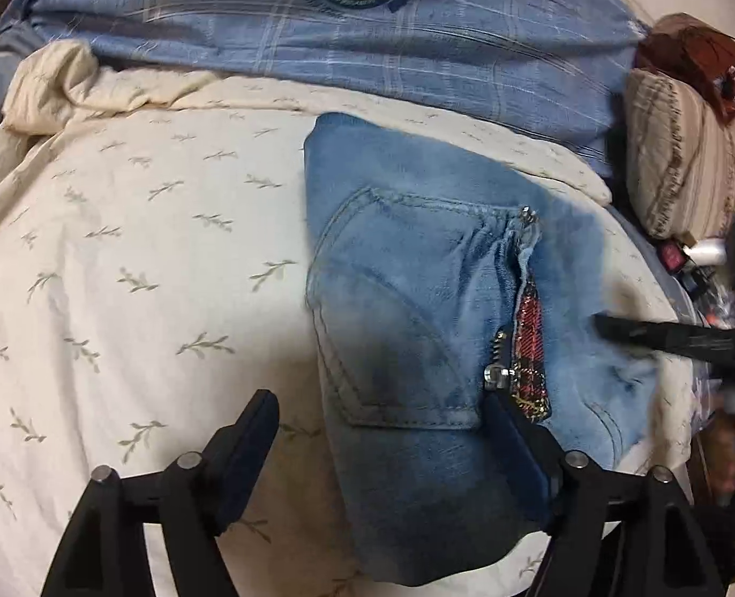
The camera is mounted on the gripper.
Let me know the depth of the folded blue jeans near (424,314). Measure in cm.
12.1 centimetres

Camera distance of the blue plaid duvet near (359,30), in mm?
300 millimetres

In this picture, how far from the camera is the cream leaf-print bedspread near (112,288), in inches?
5.2 inches

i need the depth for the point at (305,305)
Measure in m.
0.158 metres

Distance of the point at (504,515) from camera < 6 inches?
Yes

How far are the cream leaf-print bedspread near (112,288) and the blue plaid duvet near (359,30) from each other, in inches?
15.0 inches

